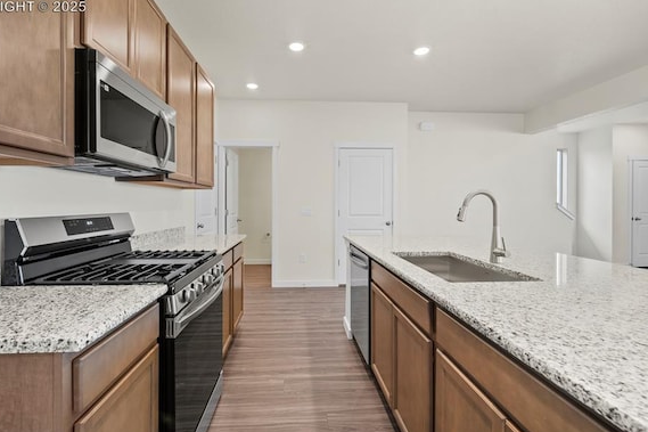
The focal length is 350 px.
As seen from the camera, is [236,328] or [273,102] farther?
[273,102]

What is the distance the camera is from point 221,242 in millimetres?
2763

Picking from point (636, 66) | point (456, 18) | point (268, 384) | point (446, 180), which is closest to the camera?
point (268, 384)

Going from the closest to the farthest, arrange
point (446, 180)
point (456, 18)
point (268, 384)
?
point (268, 384), point (456, 18), point (446, 180)

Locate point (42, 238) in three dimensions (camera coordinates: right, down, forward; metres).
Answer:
(-1.17, 0.09, 1.40)

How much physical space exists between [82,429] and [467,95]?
5.30 metres

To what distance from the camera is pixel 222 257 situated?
2.27 metres

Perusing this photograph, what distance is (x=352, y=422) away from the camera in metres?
1.92

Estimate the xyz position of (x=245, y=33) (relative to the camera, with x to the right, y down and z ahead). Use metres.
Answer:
(-0.69, -1.59, 3.01)

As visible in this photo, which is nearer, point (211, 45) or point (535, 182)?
point (211, 45)

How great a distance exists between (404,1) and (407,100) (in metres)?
2.62

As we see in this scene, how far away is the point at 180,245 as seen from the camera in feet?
8.54

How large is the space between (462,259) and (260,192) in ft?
18.1

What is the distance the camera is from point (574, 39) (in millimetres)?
3278

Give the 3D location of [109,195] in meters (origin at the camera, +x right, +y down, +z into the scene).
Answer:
(-1.28, -0.12, 2.04)

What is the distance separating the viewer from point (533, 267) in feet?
5.49

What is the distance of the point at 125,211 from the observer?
7.24ft

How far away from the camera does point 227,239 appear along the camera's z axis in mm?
2922

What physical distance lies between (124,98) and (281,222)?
3685 mm

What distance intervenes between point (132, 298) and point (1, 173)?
0.78 m

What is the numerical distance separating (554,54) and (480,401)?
152 inches

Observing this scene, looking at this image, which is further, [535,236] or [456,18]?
[535,236]

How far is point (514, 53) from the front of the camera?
11.6ft
